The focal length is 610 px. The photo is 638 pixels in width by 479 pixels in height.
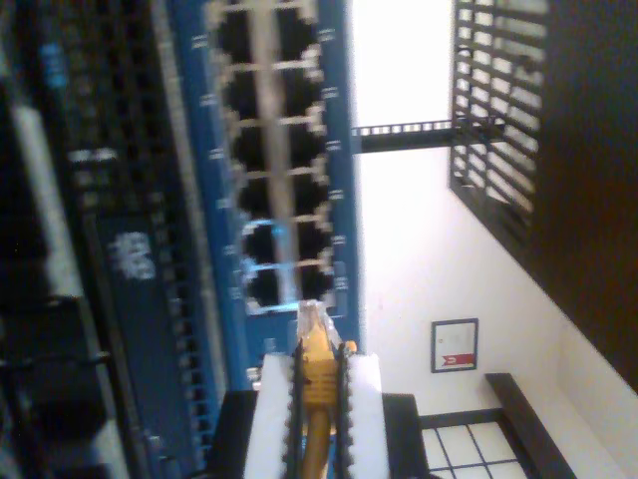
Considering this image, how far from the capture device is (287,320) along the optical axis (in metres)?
0.185

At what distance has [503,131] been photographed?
1.534ft

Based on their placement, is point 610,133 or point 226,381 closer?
point 226,381

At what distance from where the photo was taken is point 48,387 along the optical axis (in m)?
0.171

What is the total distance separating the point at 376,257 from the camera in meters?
3.204

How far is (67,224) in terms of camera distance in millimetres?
152

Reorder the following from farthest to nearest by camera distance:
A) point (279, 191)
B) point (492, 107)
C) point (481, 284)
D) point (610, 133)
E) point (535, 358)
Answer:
point (535, 358)
point (481, 284)
point (492, 107)
point (610, 133)
point (279, 191)

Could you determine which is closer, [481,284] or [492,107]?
[492,107]

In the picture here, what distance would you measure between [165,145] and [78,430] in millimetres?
89

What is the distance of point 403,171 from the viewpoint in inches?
116.77

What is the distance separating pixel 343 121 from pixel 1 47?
0.267 ft

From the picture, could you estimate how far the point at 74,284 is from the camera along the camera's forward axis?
158 mm

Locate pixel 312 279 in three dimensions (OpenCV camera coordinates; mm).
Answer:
(-4, 13, 180)

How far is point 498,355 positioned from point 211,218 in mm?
3901

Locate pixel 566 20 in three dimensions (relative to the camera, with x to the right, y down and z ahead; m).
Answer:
(0.138, -0.124, 0.351)

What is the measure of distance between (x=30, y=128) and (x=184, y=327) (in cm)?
6.5

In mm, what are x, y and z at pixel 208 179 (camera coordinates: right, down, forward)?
(-31, -16, 163)

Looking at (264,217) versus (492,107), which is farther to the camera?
(492,107)

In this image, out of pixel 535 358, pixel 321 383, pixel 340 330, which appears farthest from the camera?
pixel 535 358

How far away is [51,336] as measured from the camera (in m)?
0.164

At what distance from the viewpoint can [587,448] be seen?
3504 mm

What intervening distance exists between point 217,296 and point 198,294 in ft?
0.037

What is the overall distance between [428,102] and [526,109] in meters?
1.877
